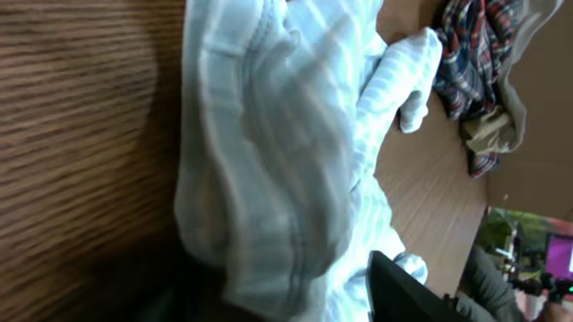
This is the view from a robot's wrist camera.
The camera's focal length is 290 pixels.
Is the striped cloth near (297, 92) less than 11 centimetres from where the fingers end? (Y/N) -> Y
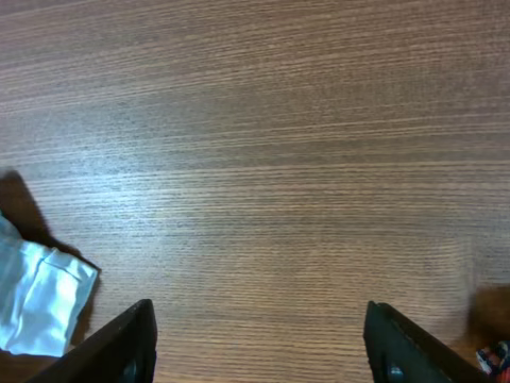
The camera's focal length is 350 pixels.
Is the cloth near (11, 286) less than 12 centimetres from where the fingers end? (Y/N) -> N
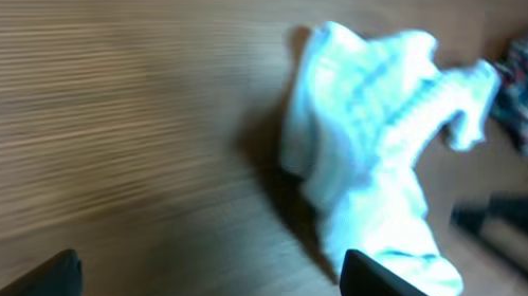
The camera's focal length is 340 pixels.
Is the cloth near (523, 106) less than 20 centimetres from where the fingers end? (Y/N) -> N
